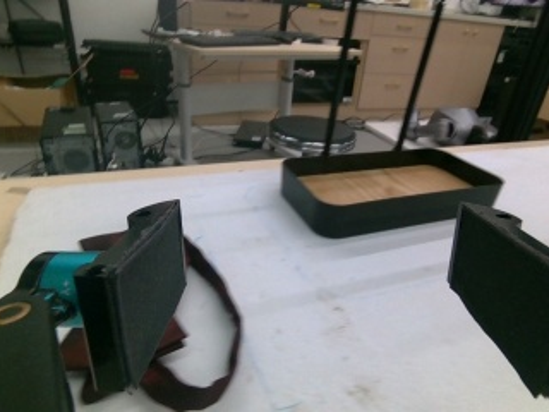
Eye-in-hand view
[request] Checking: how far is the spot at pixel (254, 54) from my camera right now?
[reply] I'd estimate 136.7 cm.
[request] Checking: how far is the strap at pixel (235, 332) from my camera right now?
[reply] I'd estimate 20.5 cm.
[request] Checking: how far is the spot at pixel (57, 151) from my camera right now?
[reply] I'd estimate 127.3 cm.
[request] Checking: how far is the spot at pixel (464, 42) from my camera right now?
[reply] I'd estimate 304.5 cm.
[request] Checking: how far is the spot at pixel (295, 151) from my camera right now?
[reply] I'd estimate 123.1 cm.
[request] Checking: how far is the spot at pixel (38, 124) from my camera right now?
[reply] I'd estimate 209.6 cm.
